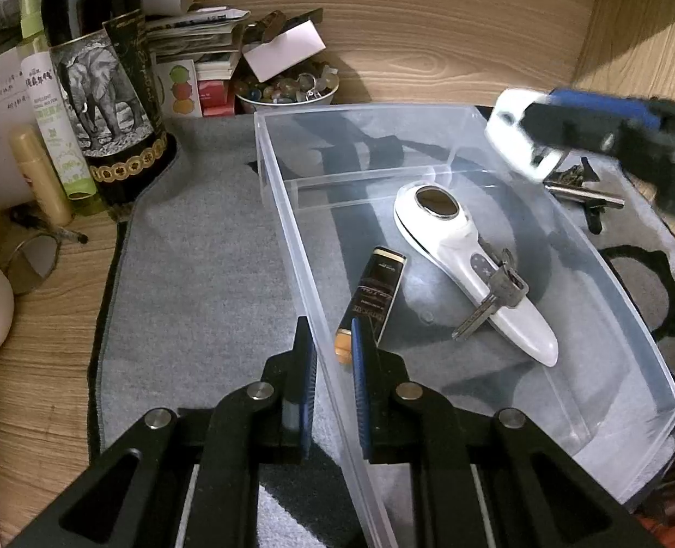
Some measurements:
Verify: point 292,10 has smaller depth from the camera than point 545,123. Answer yes or no.
No.

When you look at this photo, can you tell me which of the two, point 443,223 or point 470,67, is positioned farther away from the camera that took it?
The farther one is point 470,67.

What's the depth of point 401,190 in this frame (meters)?
Maybe 0.216 meters.

Can you tell how far point 397,341 is from the camera (meters)?
0.188 meters, roughly.

Where along the depth axis is point 213,185, counting from the camera (meters)?
Approximately 0.243 meters.

